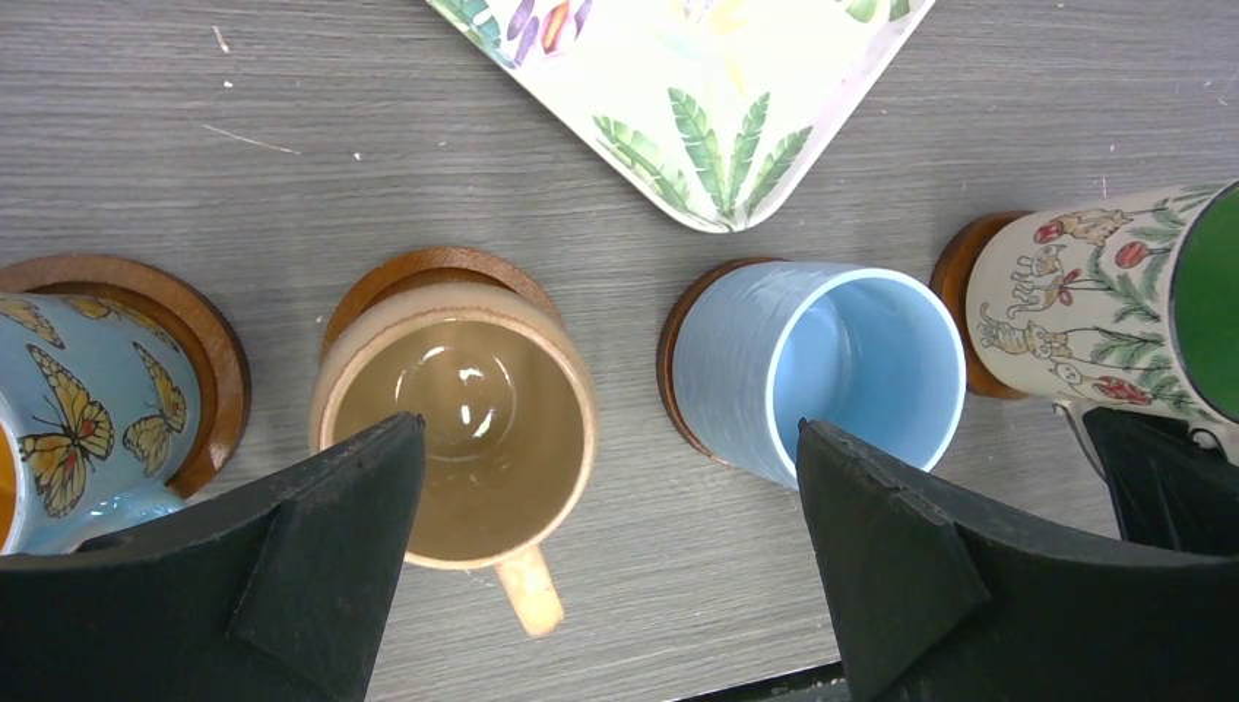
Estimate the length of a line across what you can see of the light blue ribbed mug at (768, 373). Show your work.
Real size ≈ 13.3 cm
Edge pixels: (659, 373), (965, 373)
Size in the image = 965 − 659 = 306 px
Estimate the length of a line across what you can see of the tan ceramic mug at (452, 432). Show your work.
Real size ≈ 8.9 cm
Edge pixels: (311, 404), (592, 460)
Size in the image = √((592 − 311)² + (460 − 404)²) = 287 px
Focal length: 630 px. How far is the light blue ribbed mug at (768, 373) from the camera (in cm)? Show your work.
Depth = focal length × real size / size in the image = 630 × 13.3 / 306 = 27.4 cm
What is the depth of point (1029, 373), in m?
0.313
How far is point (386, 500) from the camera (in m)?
0.125
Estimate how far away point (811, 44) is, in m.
0.320
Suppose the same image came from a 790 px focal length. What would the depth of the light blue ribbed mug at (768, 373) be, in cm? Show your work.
Depth = focal length × real size / size in the image = 790 × 13.3 / 306 = 34.3 cm
